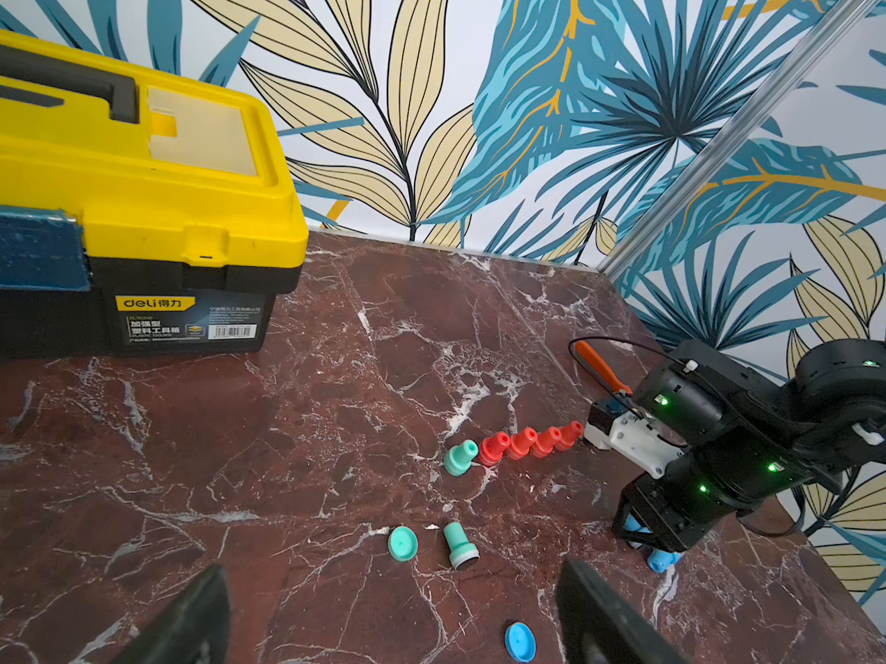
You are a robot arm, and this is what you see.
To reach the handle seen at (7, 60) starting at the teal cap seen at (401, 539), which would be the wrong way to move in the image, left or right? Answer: Right.
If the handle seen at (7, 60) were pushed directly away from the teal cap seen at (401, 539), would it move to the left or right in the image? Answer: Left.
